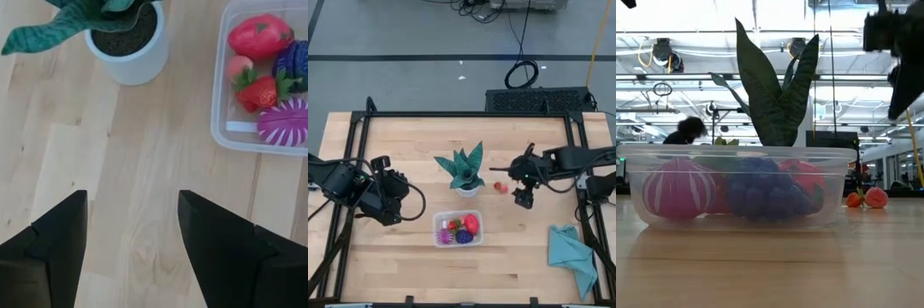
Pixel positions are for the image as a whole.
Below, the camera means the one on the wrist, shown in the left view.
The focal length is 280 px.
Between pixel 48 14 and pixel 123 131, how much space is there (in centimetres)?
24.0

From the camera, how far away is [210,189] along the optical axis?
355 mm

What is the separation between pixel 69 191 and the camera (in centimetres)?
38.0

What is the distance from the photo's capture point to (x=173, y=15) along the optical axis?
39.7 cm

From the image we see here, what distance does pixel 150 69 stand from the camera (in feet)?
1.175

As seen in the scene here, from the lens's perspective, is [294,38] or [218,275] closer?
[218,275]

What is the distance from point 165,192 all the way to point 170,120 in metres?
0.094

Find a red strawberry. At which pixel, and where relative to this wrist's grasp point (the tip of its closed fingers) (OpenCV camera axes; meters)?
[259,91], offset (0.117, -0.086, 0.204)

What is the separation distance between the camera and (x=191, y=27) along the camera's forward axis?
1.281ft

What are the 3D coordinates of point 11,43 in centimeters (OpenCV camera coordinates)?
(-10.0, -7.9, 18.2)

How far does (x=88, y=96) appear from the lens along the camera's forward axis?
1.301ft

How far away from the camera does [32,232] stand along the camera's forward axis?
6.6cm

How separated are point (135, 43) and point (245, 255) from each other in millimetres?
300

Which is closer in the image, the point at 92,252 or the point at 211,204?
the point at 211,204

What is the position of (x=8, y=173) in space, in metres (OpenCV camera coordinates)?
(-0.225, 0.030, 0.397)

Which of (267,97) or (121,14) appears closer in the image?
(121,14)

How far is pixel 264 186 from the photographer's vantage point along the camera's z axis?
34.7 cm

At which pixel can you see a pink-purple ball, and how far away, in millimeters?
(286,122), 314 millimeters

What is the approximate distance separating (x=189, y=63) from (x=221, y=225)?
33.6 cm
